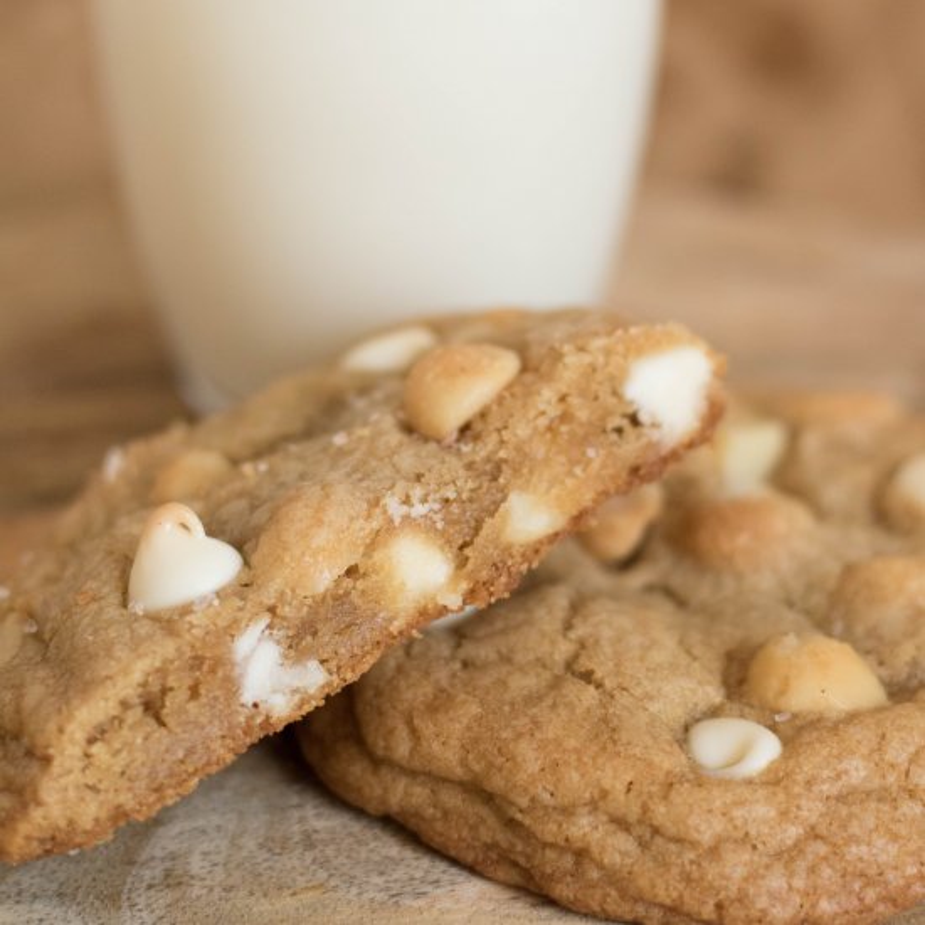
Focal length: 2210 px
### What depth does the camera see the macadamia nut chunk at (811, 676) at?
230 mm.

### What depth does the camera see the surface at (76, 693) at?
217 mm.

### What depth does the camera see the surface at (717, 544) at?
259 mm.

